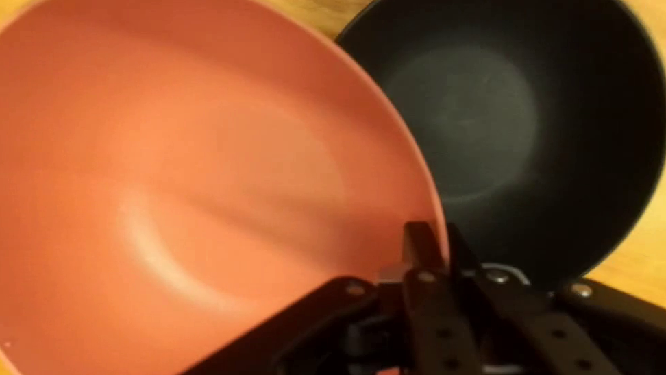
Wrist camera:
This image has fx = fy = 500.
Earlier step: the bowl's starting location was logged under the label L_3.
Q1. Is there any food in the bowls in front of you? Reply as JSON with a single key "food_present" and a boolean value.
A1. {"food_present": false}

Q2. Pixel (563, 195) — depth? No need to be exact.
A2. 28 cm

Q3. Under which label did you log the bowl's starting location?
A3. The bowl's starting location was logged under the label L_3.

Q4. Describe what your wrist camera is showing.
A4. A black gripper is at the rim of an orange-pink bowl, with a black bowl beside it on a wooden-looking surface.

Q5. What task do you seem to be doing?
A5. Moving a bowl

